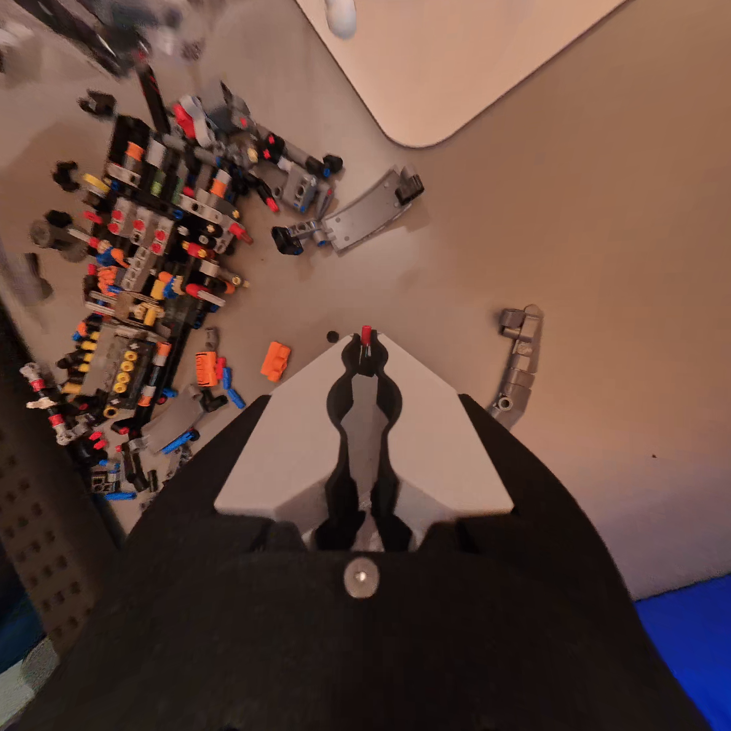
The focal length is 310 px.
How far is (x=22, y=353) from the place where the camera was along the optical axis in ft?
0.851

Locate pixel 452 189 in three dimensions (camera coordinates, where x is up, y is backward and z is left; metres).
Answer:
(0.105, -0.184, -0.052)

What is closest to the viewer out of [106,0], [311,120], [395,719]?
[395,719]

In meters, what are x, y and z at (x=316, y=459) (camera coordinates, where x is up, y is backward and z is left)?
(-0.023, -0.074, 0.012)

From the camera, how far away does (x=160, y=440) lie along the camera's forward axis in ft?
0.739

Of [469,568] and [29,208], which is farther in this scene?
[29,208]

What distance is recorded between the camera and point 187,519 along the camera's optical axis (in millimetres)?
61

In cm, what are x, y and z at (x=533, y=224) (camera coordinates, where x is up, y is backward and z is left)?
(8.0, -17.5, -9.6)

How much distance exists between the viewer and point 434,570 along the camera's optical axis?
5.0 centimetres

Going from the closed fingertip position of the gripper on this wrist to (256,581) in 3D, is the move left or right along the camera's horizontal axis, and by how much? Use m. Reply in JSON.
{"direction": "left", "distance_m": 0.018}

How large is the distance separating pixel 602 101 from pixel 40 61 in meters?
0.407

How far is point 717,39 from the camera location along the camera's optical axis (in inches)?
6.06

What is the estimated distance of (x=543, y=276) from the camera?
0.176 meters

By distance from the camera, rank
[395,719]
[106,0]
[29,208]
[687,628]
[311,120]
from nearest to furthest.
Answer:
1. [395,719]
2. [106,0]
3. [687,628]
4. [311,120]
5. [29,208]

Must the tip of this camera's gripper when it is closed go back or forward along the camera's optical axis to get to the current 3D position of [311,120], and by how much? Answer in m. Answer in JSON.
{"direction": "forward", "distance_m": 0.048}

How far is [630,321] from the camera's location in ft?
0.549

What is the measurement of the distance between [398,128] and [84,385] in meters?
0.264

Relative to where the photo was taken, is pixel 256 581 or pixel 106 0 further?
pixel 106 0

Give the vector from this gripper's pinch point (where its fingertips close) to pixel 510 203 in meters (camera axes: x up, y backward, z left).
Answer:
(0.079, -0.025, -0.084)

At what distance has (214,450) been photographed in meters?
0.076

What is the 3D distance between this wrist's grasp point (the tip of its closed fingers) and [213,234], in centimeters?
12.2

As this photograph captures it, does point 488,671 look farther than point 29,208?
No

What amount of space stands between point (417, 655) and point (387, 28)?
28.1cm

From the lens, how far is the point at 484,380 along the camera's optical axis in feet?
0.605

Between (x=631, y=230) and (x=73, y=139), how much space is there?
15.57 inches

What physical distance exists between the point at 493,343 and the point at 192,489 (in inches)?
6.58

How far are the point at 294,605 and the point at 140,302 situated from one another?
0.805ft
